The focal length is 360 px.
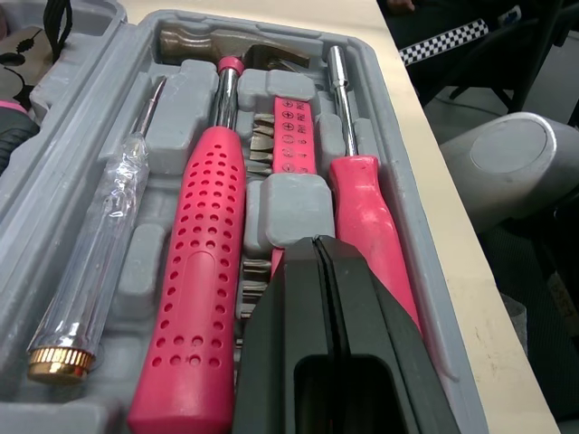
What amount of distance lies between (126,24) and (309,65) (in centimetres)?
9.7

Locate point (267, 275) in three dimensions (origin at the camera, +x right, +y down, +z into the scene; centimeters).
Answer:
(-0.8, 1.9, 11.4)

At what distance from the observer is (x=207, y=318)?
8.6 centimetres

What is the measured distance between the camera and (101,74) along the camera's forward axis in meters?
0.14

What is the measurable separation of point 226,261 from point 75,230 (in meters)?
0.05

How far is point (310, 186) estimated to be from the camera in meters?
0.12

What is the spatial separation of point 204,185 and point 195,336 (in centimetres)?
4.9

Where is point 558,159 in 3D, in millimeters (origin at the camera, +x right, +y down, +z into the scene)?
(203, -42, 268)

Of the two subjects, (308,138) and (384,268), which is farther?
(308,138)

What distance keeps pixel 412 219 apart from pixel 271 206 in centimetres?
4.6

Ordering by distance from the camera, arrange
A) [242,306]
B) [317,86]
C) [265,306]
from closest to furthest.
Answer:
[265,306] → [242,306] → [317,86]

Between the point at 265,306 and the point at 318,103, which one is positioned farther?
the point at 318,103

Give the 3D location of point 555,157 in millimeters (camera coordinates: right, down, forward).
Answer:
(200, -43, 267)

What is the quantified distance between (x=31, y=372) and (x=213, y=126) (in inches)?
3.97

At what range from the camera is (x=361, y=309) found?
0.206 ft

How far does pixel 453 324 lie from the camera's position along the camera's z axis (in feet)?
0.31

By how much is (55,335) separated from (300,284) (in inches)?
2.36

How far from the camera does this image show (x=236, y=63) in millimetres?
176

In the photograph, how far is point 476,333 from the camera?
119mm

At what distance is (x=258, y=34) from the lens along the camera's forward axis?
0.609ft

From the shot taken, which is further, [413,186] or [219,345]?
[413,186]

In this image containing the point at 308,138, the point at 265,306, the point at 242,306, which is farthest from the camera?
the point at 308,138

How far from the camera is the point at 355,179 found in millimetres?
126
